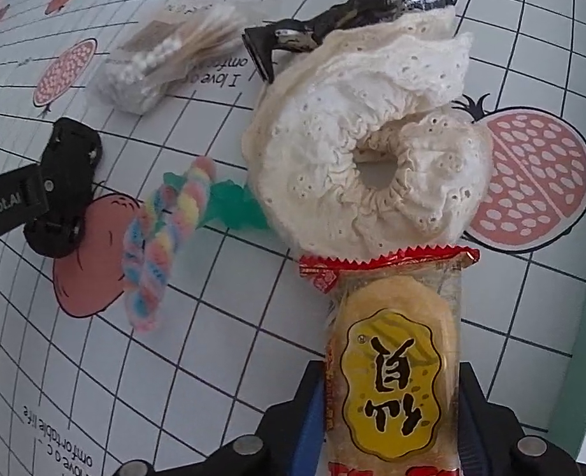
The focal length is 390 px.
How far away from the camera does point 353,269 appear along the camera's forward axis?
115mm

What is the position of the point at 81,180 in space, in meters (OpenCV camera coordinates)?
(-0.114, -0.032, 0.186)

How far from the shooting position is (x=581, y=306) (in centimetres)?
11.2

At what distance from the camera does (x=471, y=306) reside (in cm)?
12.6

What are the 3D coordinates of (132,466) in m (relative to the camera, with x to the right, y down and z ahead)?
(-0.039, 0.048, 0.072)

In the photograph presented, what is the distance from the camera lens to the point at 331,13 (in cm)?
14.6

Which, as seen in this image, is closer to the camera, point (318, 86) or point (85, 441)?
point (318, 86)

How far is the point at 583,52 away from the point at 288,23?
5.65 inches

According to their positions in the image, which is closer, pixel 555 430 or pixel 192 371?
pixel 555 430

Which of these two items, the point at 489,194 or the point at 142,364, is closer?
the point at 489,194

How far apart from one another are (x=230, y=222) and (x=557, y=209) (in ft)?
0.417

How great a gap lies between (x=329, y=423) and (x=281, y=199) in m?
0.069

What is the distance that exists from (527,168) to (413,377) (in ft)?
0.319

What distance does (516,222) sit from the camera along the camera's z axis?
0.129 meters

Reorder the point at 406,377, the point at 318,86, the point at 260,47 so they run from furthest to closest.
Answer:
the point at 260,47, the point at 318,86, the point at 406,377

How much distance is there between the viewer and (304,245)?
0.129 m

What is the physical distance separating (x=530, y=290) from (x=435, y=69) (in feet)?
0.276

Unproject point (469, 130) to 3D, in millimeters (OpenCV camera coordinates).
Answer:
(59, -38, 121)

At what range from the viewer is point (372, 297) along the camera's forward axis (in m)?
0.106

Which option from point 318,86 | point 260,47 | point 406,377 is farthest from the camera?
point 260,47

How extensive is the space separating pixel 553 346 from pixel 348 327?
7.7cm

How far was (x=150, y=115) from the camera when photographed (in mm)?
201

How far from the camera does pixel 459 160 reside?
11.6 cm
